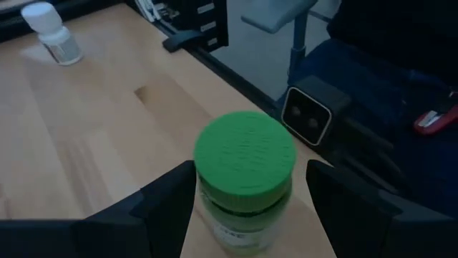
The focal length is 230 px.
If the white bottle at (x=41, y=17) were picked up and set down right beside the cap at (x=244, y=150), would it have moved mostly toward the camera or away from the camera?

toward the camera

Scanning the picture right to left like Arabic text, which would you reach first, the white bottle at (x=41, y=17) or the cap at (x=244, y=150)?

the cap

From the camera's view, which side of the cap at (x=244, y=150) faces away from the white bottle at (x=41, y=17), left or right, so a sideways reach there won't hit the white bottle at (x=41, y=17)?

right

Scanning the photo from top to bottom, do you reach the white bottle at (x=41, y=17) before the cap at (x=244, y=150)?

yes

